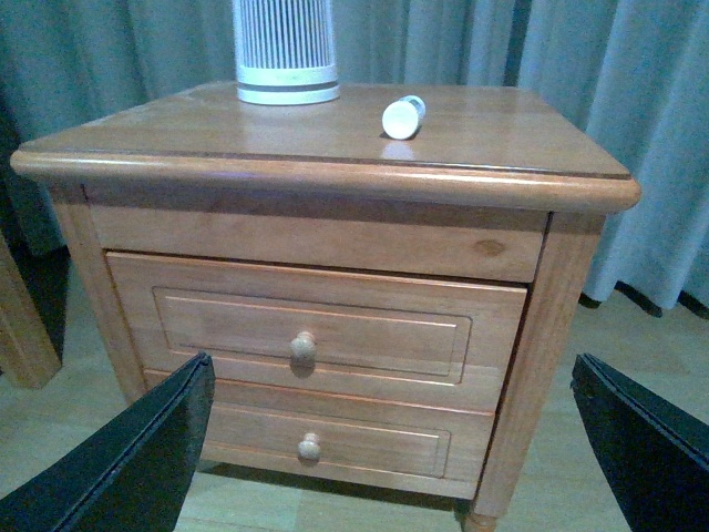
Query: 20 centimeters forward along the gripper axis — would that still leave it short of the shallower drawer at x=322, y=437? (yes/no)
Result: yes
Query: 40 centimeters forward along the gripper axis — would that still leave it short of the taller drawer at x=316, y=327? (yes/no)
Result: no
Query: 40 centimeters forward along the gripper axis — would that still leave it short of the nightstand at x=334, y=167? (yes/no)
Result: no
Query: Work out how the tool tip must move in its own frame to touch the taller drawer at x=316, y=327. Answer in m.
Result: 0.045 meters left; 0.183 meters down; 0.255 meters forward
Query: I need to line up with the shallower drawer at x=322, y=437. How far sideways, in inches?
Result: 1.8 inches left
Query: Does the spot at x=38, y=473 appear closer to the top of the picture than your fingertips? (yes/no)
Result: no
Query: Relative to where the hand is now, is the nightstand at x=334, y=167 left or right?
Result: left
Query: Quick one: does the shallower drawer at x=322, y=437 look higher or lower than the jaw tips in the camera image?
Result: lower
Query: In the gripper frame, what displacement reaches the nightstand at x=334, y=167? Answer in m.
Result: 0.024 meters left; 0.025 meters down; 0.237 meters forward
